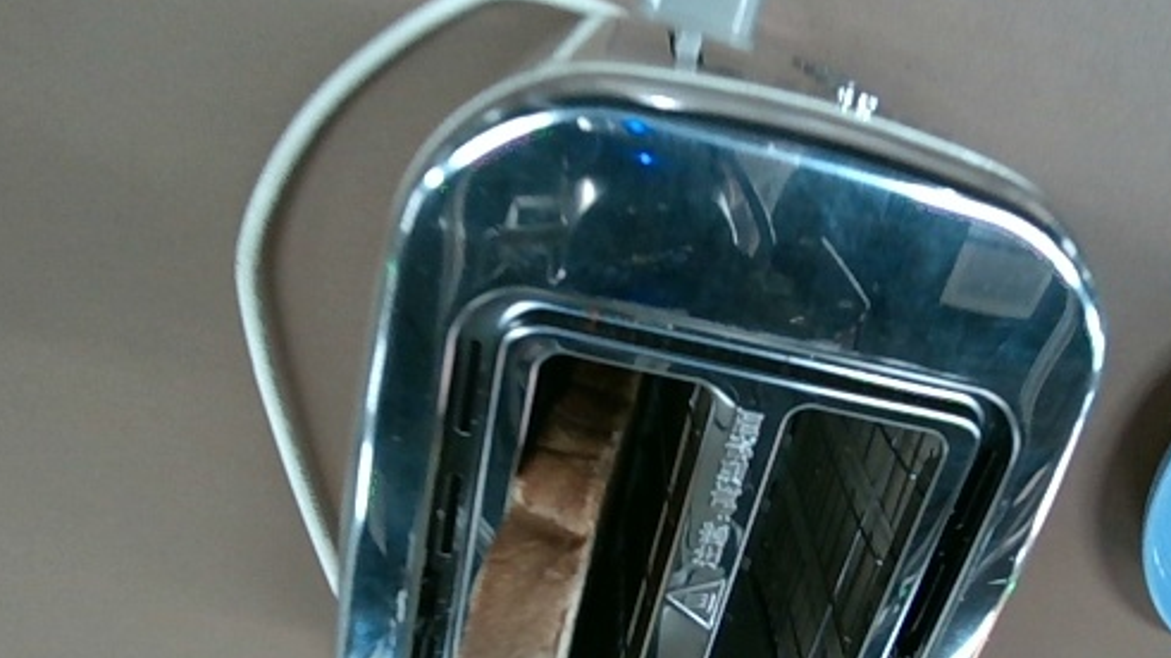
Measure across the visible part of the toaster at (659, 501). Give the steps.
True size: about 15.0 cm
Edge pixels: (355, 440), (1017, 573)
Apparent size = sqrt((1017 - 355)^2 + (573 - 440)^2) = 675 px
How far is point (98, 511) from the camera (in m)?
0.388
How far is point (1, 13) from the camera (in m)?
0.300
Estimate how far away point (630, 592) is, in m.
0.218
